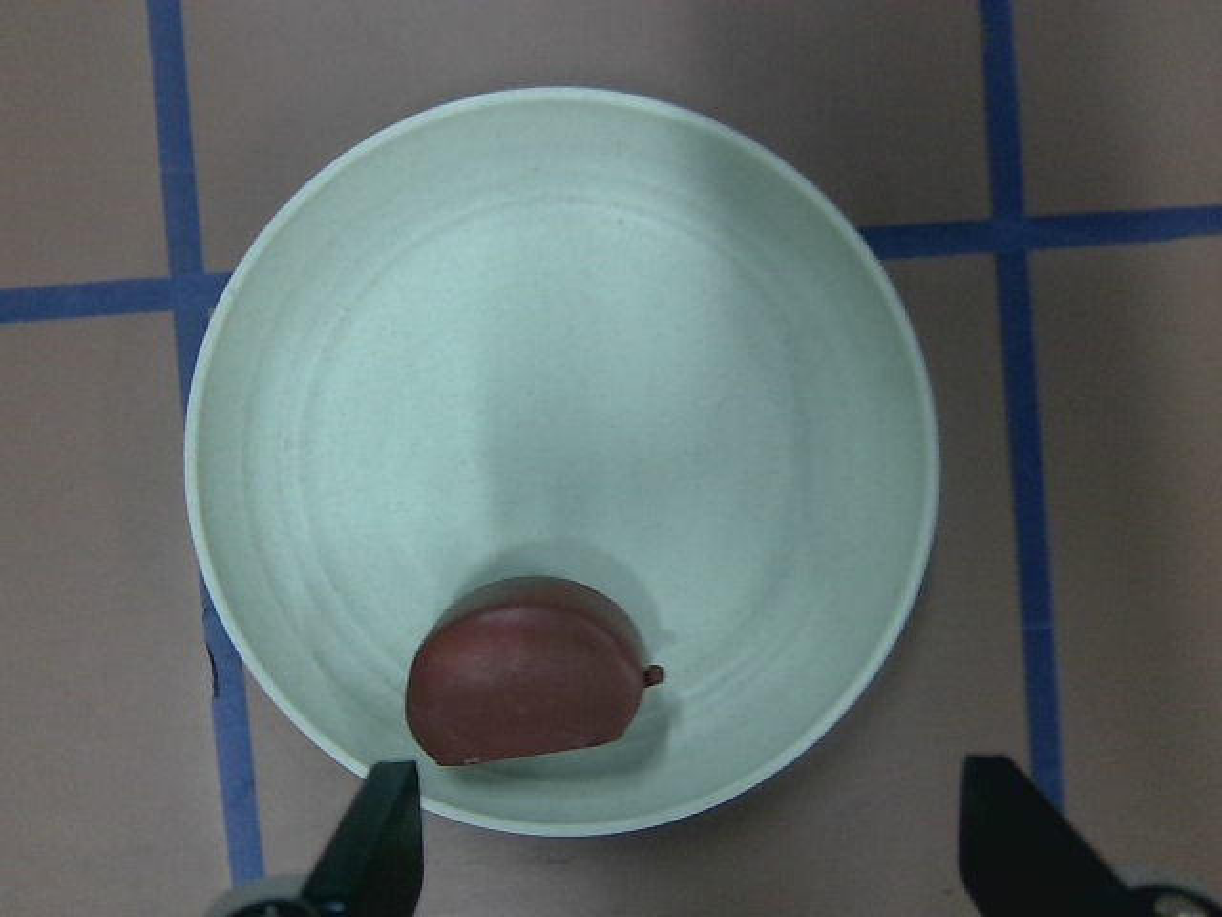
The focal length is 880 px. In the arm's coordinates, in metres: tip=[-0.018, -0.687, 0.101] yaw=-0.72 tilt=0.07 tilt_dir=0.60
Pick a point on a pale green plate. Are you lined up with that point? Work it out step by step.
Pale green plate: pixel (558, 333)
Where the gripper would land: (655, 654)
Gap right in the picture ≈ -0.027 m
Gap up in the picture ≈ 0.091 m
Picture right, in the arm's axes = (cos(yaw), sin(yaw)) = (cos(-0.72), sin(-0.72)) = (0.752, -0.659)
Picture up, in the arm's axes = (-sin(yaw), cos(yaw)) = (0.659, 0.752)
Move = gap right · picture right + gap up · picture up = -0.027 · (0.752, -0.659) + 0.091 · (0.659, 0.752) = (0.040, 0.086) m
Goal = tip + move = (-0.018, -0.687) + (0.040, 0.086) = (0.022, -0.601) m
Distance to move = √(0.040² + 0.086²) = 0.095 m
Lined up (within 0.02 m)? 0.095 ≥ 0.02, so no
